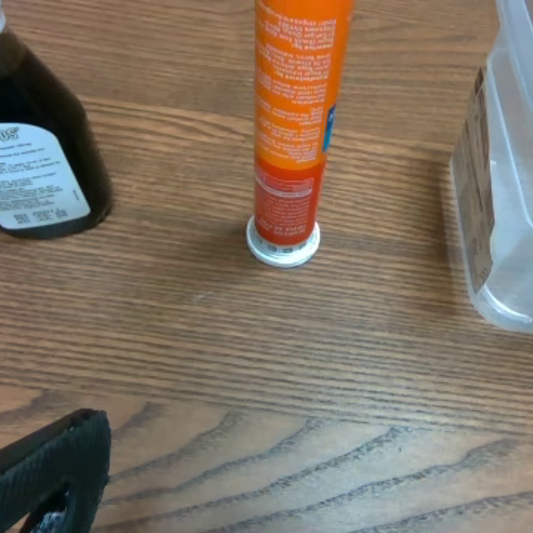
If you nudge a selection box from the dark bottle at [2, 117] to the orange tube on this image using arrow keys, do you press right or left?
right
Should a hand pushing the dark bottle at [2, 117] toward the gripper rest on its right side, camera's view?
no
